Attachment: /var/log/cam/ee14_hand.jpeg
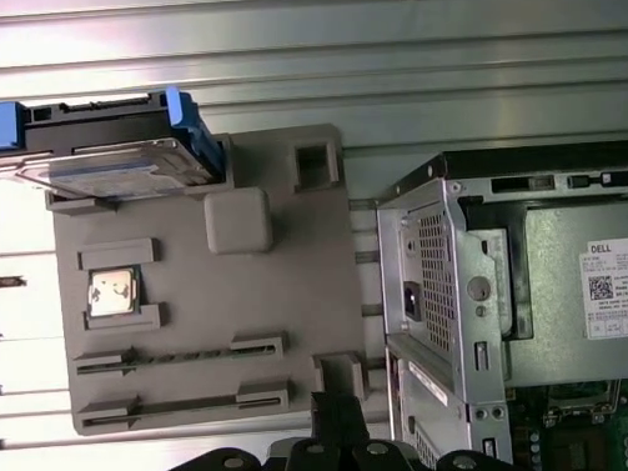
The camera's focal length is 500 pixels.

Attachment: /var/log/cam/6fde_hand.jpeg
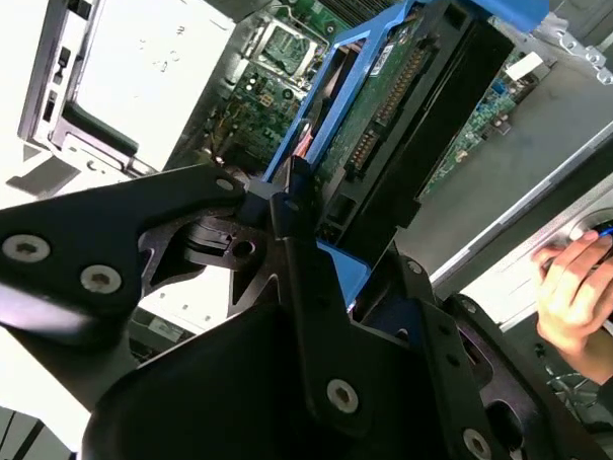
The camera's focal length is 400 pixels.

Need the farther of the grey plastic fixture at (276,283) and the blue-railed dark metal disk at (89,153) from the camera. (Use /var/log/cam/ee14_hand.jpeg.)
The grey plastic fixture is farther.
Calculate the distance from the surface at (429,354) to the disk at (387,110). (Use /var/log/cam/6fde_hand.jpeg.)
About 2.7 in apart.
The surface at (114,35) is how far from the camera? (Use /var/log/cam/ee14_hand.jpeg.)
The depth is 14.5 in.
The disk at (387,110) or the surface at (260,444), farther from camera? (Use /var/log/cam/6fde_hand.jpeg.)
The more distant is the disk at (387,110).
